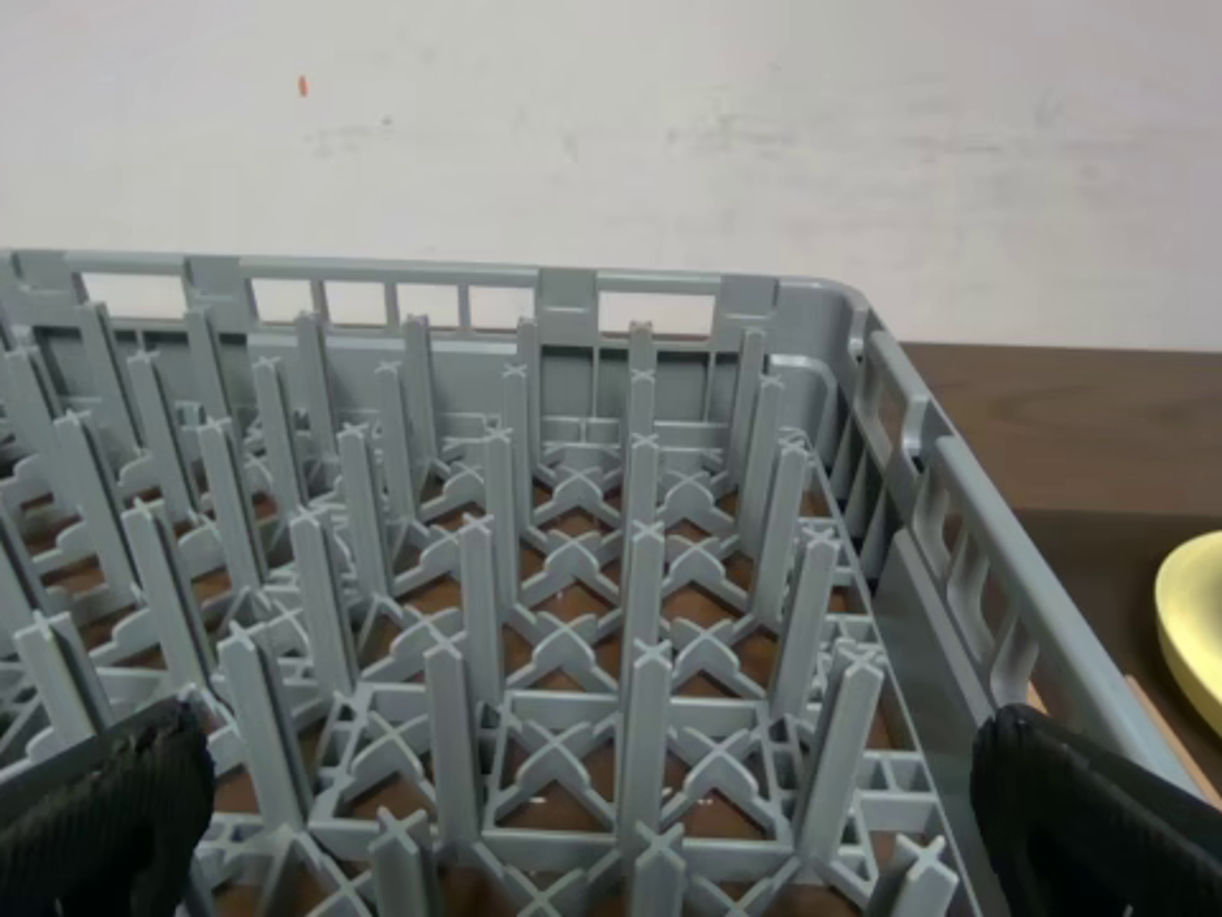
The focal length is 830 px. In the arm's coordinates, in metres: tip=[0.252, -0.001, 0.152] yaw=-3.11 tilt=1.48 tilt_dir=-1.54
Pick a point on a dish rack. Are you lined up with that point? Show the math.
Dish rack: at (591, 599)
Spot straight below the gripper: below the picture
Offset right in the picture ~ 0.008 m
Offset up in the picture ~ 0.206 m
Picture right, in the arm's axes = (cos(yaw), sin(yaw)) = (cos(-3.11), sin(-3.11)) = (-1.000, -0.032)
Picture up, in the arm's axes = (-sin(yaw), cos(yaw)) = (0.032, -1.000)
Move = offset right * picture right + offset up * picture up = 0.008 * (-1.000, -0.032) + 0.206 * (0.032, -1.000) = (-0.001, -0.206) m
Target = tip + move = (0.252, -0.001) + (-0.001, -0.206) = (0.251, -0.207) m
Length of the move = sqrt((-0.001)**2 + (-0.206)**2) = 0.206 m
Lined up (within 0.02 m)? 0.206 >= 0.02, so no
